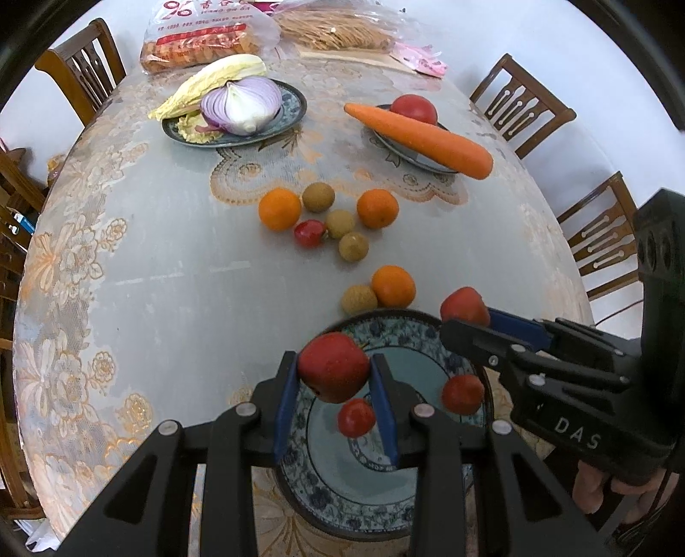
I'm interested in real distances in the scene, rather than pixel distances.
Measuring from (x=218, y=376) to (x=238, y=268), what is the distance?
8.2 cm

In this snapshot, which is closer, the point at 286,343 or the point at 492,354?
the point at 492,354

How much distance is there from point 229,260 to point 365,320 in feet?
0.372

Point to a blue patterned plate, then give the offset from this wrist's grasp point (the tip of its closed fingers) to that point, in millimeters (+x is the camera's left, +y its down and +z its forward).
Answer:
(343, 493), offset (-8, 105, 13)

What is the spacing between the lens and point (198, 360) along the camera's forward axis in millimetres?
163

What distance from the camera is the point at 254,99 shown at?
20.7cm

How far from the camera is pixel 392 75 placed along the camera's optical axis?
403 mm

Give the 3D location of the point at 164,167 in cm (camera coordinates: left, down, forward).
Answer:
(17.5, -13.1, 21.1)

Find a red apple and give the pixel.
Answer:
(334, 373)

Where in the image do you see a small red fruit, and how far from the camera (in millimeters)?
(309, 232), 196 millimeters

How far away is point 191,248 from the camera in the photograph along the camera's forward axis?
0.622 feet

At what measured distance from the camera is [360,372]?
0.109m

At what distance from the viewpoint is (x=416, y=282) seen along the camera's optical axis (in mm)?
222

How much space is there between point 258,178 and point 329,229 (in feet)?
0.302

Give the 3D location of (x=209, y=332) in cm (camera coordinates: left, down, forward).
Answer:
(8.6, 2.9, 17.1)

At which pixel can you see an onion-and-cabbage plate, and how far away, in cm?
[296,116], 24.9 cm

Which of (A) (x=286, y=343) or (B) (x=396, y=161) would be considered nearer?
(A) (x=286, y=343)

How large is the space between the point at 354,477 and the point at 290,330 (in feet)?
0.385

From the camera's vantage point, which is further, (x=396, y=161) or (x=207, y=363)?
(x=396, y=161)

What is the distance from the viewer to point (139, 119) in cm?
23.1

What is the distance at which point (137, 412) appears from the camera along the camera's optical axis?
13.7 cm

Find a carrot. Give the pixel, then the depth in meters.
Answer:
(422,139), 0.241 meters
